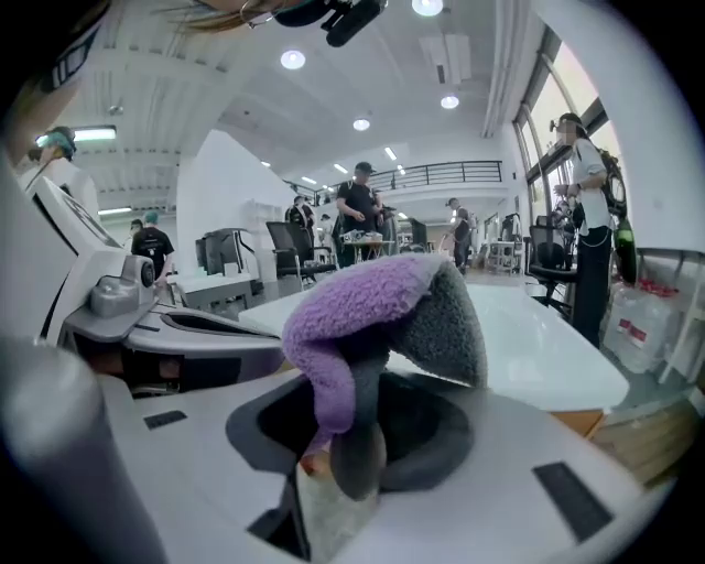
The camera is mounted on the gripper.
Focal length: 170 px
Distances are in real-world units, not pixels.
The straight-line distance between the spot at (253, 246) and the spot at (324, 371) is 291.2 cm.
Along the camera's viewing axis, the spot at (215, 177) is 229.9 cm out.
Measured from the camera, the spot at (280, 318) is 31.3 cm away.
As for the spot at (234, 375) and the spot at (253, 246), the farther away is the spot at (253, 246).
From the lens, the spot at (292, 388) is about 6.7 cm away.
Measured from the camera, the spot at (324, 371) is 7.0 cm away.
